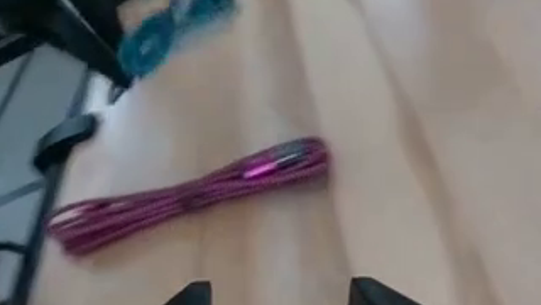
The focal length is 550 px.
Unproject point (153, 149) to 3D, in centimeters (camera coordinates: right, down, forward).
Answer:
(-7.8, -0.1, 36.0)

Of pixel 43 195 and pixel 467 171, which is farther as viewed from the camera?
pixel 43 195

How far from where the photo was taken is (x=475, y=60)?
0.294 m

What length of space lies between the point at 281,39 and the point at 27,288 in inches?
9.22

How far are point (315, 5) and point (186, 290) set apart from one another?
34.2 centimetres

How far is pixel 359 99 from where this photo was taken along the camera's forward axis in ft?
1.014

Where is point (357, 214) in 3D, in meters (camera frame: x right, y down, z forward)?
(0.039, 0.028, 0.249)

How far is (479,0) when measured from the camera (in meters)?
0.330

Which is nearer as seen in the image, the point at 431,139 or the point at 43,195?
the point at 431,139

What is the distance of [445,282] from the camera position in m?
0.208

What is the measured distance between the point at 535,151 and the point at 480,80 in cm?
5.7

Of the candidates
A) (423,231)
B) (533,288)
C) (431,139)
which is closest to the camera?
(533,288)

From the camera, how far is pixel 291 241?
25.2cm

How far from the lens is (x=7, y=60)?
2.047ft

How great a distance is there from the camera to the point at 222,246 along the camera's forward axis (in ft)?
0.879

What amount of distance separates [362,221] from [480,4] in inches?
6.28

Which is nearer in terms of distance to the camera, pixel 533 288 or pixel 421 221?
pixel 533 288

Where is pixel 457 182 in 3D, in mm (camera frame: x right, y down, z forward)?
(79, 13, 240)

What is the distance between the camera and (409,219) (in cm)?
23.5

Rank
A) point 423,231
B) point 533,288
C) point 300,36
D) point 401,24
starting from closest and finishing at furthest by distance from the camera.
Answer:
point 533,288 → point 423,231 → point 401,24 → point 300,36

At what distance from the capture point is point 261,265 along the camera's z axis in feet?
0.818

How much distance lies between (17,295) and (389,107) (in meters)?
0.237

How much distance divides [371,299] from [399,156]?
0.586ft
